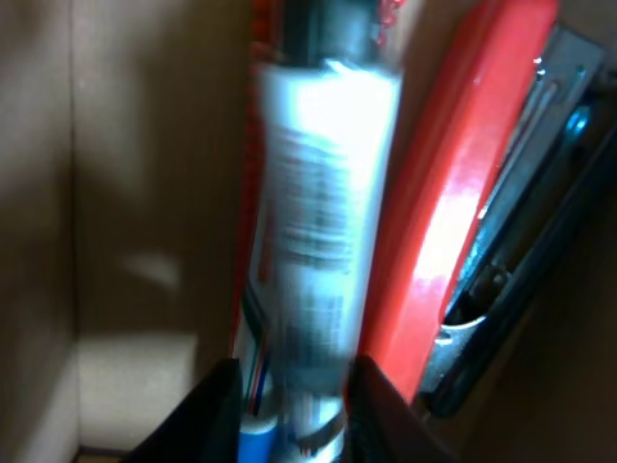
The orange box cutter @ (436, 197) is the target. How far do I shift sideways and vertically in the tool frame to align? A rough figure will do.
Right by 3 cm, up by 4 cm

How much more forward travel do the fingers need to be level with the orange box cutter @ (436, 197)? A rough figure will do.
Around 1 cm

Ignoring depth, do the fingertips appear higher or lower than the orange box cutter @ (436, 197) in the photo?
Lower

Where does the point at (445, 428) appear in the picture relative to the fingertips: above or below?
Below

